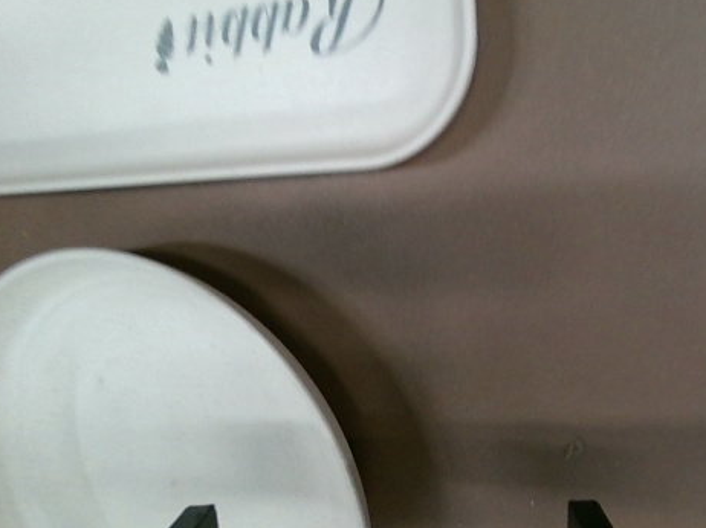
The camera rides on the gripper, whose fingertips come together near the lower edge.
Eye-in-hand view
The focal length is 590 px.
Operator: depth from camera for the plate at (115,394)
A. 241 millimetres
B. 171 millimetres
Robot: A
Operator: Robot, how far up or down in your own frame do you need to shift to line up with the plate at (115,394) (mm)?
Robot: Up 11 millimetres.
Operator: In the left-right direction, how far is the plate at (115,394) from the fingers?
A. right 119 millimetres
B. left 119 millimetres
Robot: B
